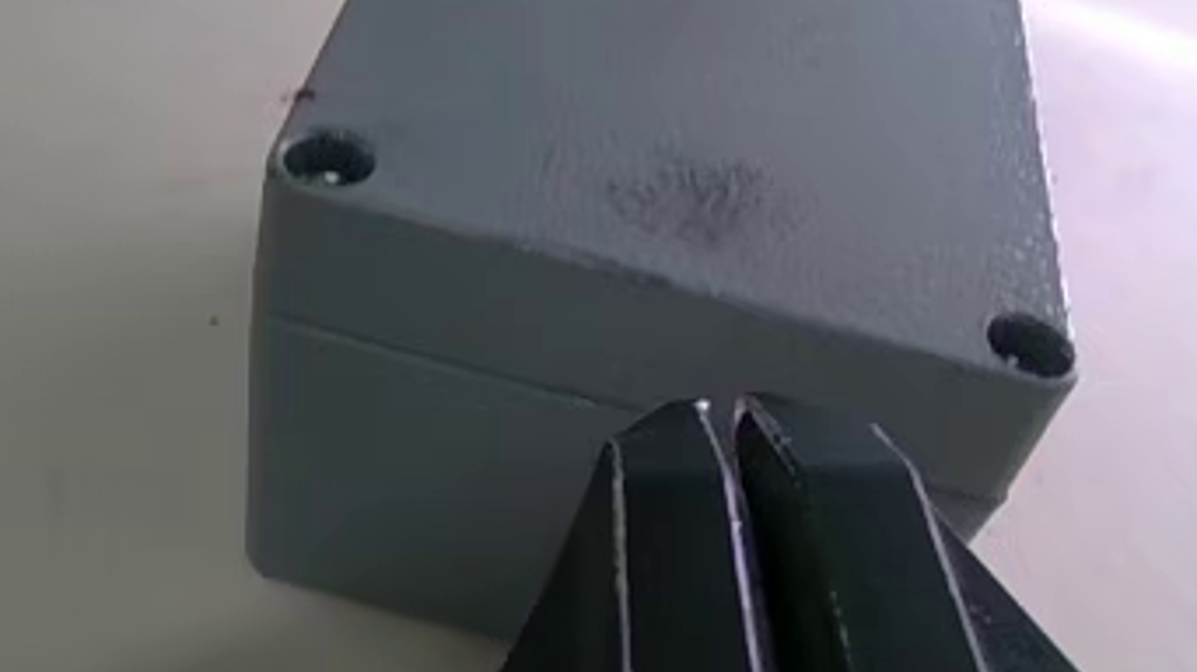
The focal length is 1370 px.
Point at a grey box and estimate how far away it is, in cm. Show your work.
Location: (656, 127)
Endpoints: (274, 160), (1068, 375)
Apparent span = √((1068 − 274)² + (375 − 160)²) = 823 px
Physical span ≈ 6.5 cm
Distance from the camera = focal length × physical span ÷ apparent span = 1370 × 6.5 ÷ 823 = 10.8 cm
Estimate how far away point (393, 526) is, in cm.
13.0
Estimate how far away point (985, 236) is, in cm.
11.8
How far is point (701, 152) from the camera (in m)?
0.117
